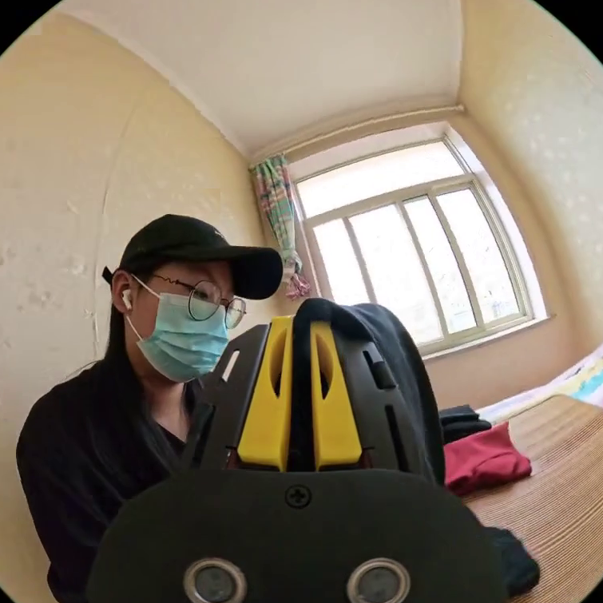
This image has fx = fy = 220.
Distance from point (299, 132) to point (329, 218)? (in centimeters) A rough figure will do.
92 cm
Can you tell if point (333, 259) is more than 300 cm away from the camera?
nope
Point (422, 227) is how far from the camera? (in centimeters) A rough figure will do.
172 cm
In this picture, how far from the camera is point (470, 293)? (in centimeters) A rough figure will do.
149 cm
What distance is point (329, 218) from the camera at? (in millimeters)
2009 mm
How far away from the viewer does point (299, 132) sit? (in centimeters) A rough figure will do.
183 cm
